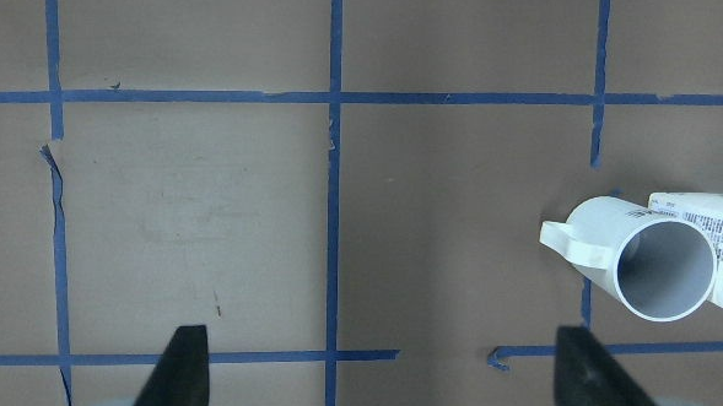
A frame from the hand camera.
* **the cup @ 662,270 horizontal side vs hand:** Right.
* **approach-axis distance from the fingertips to the cup @ 662,270:** 320 mm.
